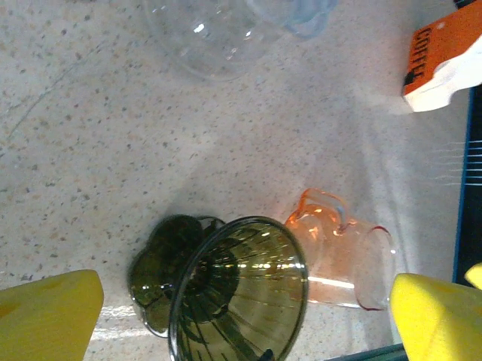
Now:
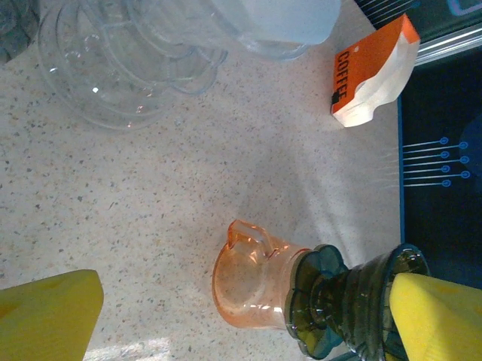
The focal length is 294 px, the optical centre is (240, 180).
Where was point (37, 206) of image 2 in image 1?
[128, 146]
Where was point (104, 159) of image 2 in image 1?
[189, 109]
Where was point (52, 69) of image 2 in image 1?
[154, 10]
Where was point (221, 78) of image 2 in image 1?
[302, 42]
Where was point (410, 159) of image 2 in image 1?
[475, 156]
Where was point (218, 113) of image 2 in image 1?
[295, 78]
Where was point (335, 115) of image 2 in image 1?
[406, 97]
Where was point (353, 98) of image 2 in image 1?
[432, 78]
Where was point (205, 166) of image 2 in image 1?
[279, 131]
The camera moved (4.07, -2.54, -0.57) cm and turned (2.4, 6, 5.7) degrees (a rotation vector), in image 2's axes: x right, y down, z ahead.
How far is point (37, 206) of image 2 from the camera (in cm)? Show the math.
Same point in image 1: (128, 146)
Lens distortion: small
Corrected for the turn = (128, 146) rotated by (-2.4, -6, -5.7) degrees = (89, 170)
Disparity in x = 89 - 37 = 52 px
Pixels from centre = 89 - 240 = -151 px
Depth = (focal length · move right - pixels from centre · move ahead) / disparity = (294 · 4.07 - (-151) · (-0.57)) / 52 = (1196.58 - 86.07) / 52 = 1110.51 / 52 = 21.4 cm
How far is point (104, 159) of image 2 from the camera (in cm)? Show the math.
Same point in image 1: (189, 109)
Lens distortion: small
Corrected for the turn = (189, 109) rotated by (-2.4, -6, -5.7) degrees = (151, 127)
Disparity in x = 151 - 104 = 47 px
Pixels from centre = 151 - 240 = -89 px
Depth = (focal length · move right - pixels from centre · move ahead) / disparity = (294 · 4.07 - (-89) · (-0.57)) / 47 = (1196.58 - 50.73) / 47 = 1145.85 / 47 = 24.4 cm
